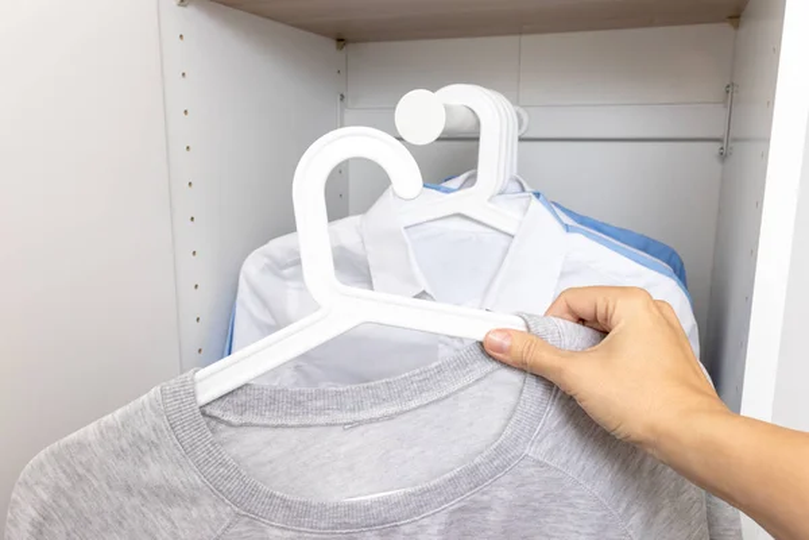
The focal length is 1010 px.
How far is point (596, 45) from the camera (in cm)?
108.5
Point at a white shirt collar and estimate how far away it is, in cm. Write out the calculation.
Location: (511, 276)
Edge pixels: (366, 246), (562, 259)
Size in the image = sqrt((562 - 366)^2 + (259 - 246)^2) = 196 px
Physical size: about 17.6 cm
Depth = focal length * physical size / size in the image = 1010 * 17.6 / 196 = 90.7 cm
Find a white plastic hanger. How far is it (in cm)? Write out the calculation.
Location: (325, 278)
Edge pixels: (206, 402), (409, 154)
Size in the image = sqrt((409 - 206)^2 + (402 - 154)^2) = 320 px
Physical size: about 21.8 cm
Depth = focal length * physical size / size in the image = 1010 * 21.8 / 320 = 68.8 cm
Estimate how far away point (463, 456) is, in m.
0.689
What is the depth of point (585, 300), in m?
0.702
